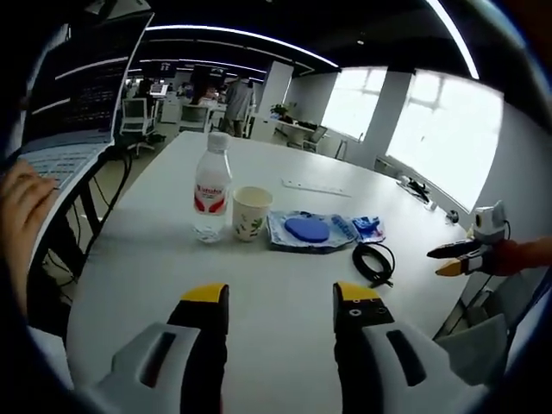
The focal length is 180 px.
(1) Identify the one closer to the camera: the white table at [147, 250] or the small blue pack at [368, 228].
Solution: white table
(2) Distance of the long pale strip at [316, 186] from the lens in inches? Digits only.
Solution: 26.1
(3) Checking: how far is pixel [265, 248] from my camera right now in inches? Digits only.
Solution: 12.6
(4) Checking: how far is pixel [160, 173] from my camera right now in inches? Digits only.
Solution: 16.8
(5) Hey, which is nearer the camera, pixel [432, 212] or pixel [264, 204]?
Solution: pixel [264, 204]
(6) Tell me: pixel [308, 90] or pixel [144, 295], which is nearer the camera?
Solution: pixel [144, 295]
